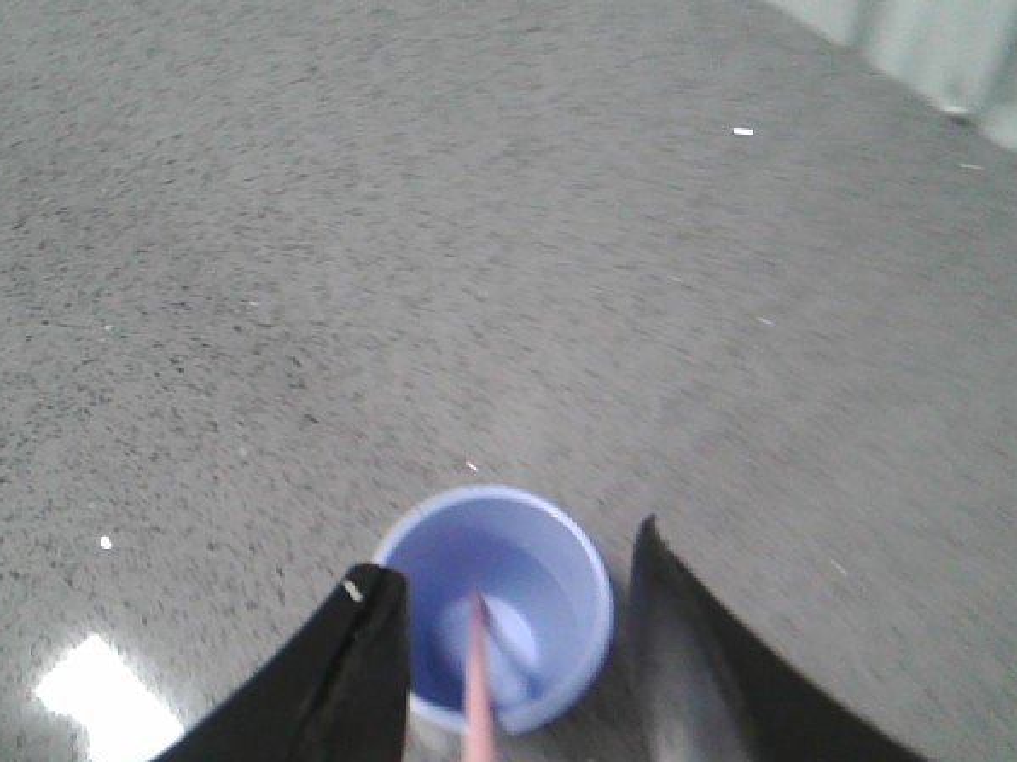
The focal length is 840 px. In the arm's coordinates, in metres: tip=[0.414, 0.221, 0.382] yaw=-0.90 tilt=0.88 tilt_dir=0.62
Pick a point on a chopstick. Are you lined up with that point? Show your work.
Chopstick: pixel (478, 699)
Where the gripper would land, going straight down: (495, 731)
Offset right in the image ~ -0.003 m
Offset up in the image ~ 0.010 m
Image right, in the arm's axes = (cos(yaw), sin(yaw)) = (cos(-0.90), sin(-0.90)) = (0.622, -0.783)
Image up, in the arm's axes = (-sin(yaw), cos(yaw)) = (0.783, 0.622)
Move = offset right * image right + offset up * image up = -0.003 * (0.622, -0.783) + 0.010 * (0.783, 0.622) = (0.006, 0.009) m
Goal = tip + move = (0.414, 0.221) + (0.006, 0.009) = (0.420, 0.230) m
Length of the move = sqrt(0.006**2 + 0.009**2) = 0.011 m
Lined up (within 0.02 m)? 0.011 < 0.02, so yes
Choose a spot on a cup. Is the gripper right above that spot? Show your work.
Cup: pixel (560, 542)
Where the gripper would land, going straight down: (495, 731)
Offset right in the image ~ 0.025 m
Offset up in the image ~ 0.067 m
Image right, in the arm's axes = (cos(yaw), sin(yaw)) = (cos(-0.90), sin(-0.90)) = (0.622, -0.783)
Image up, in the arm's axes = (-sin(yaw), cos(yaw)) = (0.783, 0.622)
Move = offset right * image right + offset up * image up = 0.025 * (0.622, -0.783) + 0.067 * (0.783, 0.622) = (0.068, 0.022) m
Goal = tip + move = (0.414, 0.221) + (0.068, 0.022) = (0.482, 0.243) m
Length of the move = sqrt(0.068**2 + 0.022**2) = 0.071 m
Lined up (within 0.02 m)? 0.071 >= 0.02, so no
